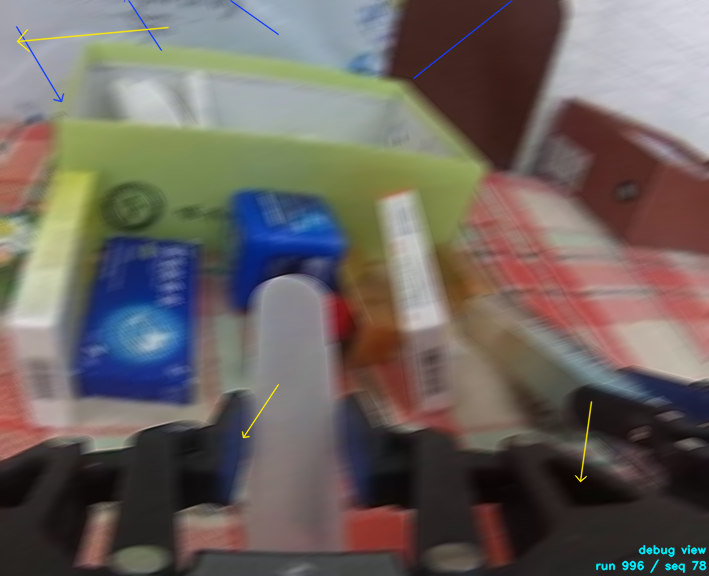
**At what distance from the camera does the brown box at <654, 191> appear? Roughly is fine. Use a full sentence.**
The brown box at <654, 191> is at a depth of 51 cm.

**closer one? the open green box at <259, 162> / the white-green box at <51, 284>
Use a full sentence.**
Of the open green box at <259, 162> and the white-green box at <51, 284>, the camera is closer to the white-green box.

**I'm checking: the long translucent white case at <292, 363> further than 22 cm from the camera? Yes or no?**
no

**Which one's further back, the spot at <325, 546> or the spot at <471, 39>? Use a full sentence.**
Between the spot at <325, 546> and the spot at <471, 39>, the more distant from the lens is the spot at <471, 39>.

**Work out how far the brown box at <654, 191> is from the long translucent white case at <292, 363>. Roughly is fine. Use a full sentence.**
distance from the brown box at <654, 191> to the long translucent white case at <292, 363> is roughly 51 cm

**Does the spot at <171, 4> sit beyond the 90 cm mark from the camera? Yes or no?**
no

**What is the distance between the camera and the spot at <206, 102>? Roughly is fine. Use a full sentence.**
From the lens, the spot at <206, 102> is about 41 cm away.

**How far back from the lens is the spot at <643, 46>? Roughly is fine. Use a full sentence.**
The distance from the camera to the spot at <643, 46> is 62 cm.

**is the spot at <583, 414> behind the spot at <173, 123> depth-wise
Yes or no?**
no

